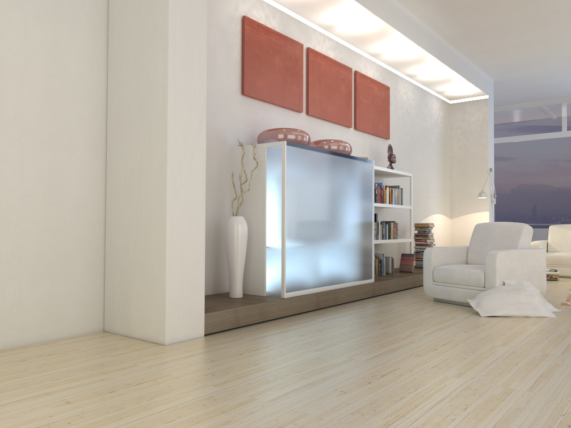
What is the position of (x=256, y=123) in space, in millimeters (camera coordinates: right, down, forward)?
(-302, -937, 5192)

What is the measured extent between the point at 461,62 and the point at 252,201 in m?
5.22

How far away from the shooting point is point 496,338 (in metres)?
3.63

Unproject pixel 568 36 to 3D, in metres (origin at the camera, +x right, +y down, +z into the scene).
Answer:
(4.12, -2.58, 7.31)

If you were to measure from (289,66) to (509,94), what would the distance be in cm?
684

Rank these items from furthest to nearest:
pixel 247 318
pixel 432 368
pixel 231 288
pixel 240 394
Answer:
1. pixel 231 288
2. pixel 247 318
3. pixel 432 368
4. pixel 240 394

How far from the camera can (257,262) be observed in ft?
15.2

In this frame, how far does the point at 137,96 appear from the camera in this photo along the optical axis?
11.8ft

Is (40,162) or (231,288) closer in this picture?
(40,162)

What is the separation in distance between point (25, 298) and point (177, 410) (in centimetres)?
174

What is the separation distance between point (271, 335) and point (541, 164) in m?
14.8

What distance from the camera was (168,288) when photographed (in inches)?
133

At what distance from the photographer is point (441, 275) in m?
5.29

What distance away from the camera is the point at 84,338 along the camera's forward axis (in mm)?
3567

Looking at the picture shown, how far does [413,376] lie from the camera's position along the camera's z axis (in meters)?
2.69

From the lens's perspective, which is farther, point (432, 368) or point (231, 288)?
point (231, 288)

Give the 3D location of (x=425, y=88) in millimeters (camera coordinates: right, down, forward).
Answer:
(2432, -2191, 8743)

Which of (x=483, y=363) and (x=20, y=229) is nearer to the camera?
(x=483, y=363)

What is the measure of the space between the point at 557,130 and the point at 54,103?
16090 mm

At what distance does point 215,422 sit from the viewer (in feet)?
6.74

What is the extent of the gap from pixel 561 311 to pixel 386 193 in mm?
2571

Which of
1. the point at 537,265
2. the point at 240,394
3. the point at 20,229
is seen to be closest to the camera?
the point at 240,394

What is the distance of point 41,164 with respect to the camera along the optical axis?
3.44 meters
